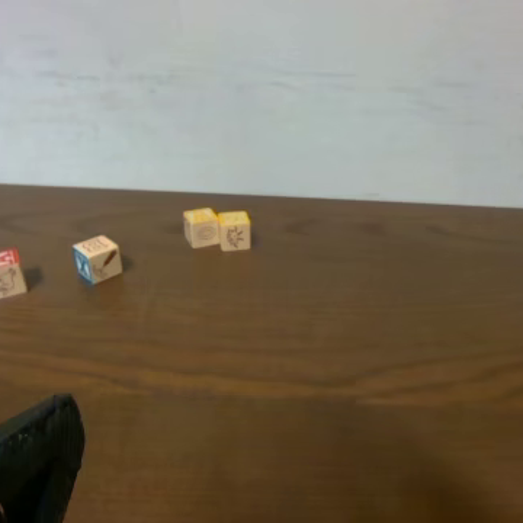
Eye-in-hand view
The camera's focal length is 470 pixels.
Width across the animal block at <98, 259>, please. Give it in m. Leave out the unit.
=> 0.04
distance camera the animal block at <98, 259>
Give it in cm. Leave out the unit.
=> 41
